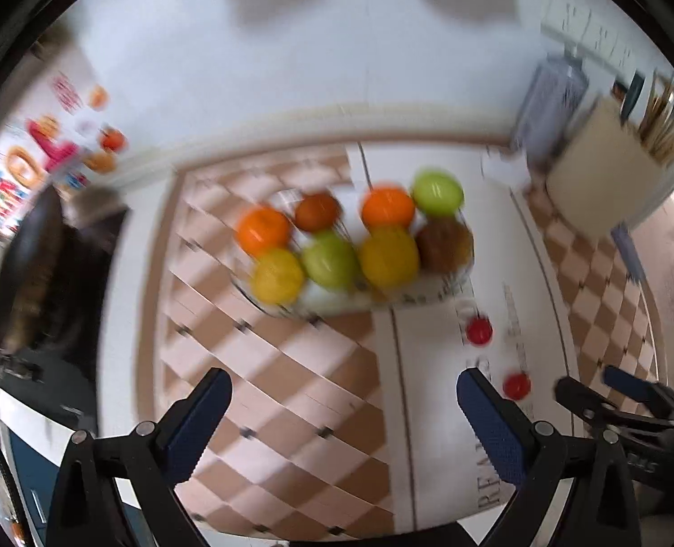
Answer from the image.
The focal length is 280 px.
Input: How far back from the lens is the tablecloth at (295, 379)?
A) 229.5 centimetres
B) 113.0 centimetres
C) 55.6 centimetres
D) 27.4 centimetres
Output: D) 27.4 centimetres
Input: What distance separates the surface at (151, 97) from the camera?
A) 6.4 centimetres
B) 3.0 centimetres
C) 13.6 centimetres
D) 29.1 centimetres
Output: D) 29.1 centimetres
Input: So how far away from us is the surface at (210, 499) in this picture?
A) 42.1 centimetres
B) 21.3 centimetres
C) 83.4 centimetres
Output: B) 21.3 centimetres
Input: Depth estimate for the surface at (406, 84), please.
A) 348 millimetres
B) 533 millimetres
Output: A) 348 millimetres
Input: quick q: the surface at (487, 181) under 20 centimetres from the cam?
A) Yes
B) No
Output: B) No
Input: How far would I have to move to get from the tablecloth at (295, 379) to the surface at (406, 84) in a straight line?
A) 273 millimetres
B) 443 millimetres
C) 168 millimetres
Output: B) 443 millimetres
